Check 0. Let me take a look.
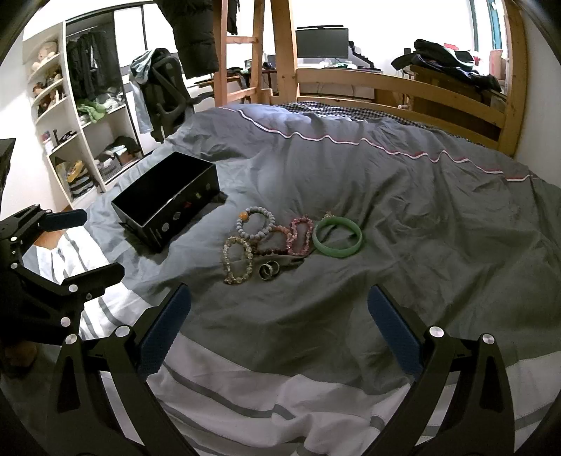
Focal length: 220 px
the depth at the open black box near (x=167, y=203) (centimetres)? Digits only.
28.5
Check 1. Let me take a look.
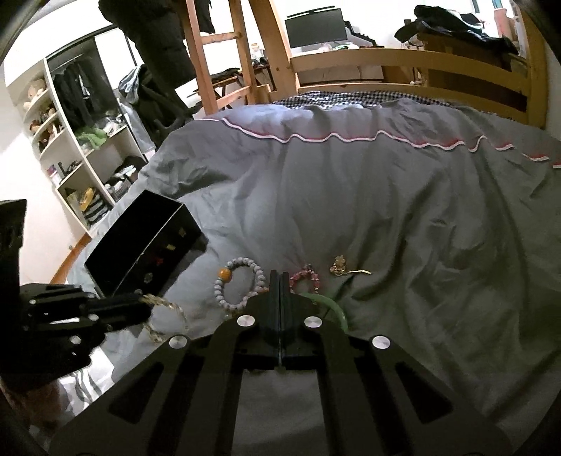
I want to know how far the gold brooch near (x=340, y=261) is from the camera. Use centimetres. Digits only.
22.1
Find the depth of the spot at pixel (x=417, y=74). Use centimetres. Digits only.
108.0
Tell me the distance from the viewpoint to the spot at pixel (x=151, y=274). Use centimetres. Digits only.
24.1
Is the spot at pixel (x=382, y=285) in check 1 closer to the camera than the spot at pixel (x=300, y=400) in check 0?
no
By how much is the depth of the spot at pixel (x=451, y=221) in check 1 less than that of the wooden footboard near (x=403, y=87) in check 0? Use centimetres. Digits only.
44.2
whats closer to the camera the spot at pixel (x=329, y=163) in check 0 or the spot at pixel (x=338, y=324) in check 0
spot at pixel (x=338, y=324) in check 0
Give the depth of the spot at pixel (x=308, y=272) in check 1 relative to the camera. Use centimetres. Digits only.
22.3
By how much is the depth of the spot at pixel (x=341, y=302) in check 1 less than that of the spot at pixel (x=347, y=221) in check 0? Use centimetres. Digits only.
11.5
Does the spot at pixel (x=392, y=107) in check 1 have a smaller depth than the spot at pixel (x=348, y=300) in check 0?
no
